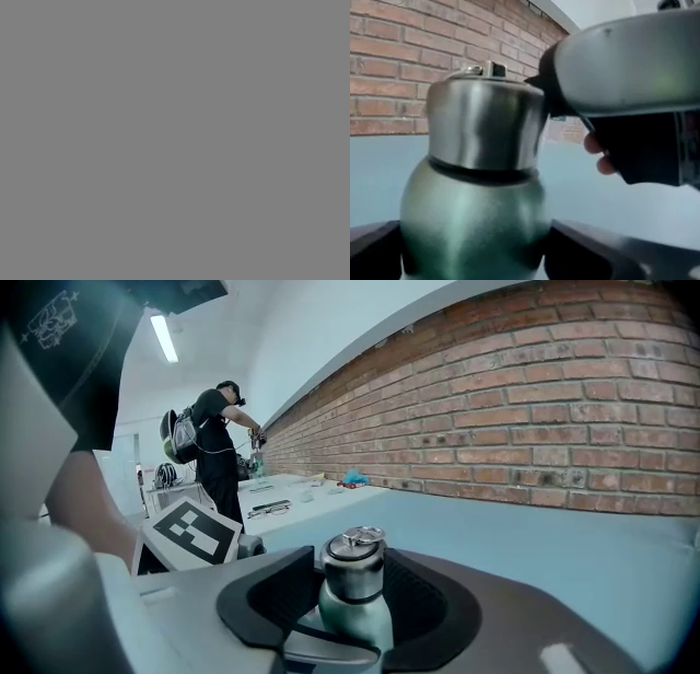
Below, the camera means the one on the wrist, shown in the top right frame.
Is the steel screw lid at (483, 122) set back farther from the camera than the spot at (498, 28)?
No
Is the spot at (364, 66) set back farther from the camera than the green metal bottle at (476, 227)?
Yes
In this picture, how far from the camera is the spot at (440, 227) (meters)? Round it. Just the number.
0.07
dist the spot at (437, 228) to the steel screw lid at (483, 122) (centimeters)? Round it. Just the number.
5
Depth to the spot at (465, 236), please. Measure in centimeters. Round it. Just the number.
7
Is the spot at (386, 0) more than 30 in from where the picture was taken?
No
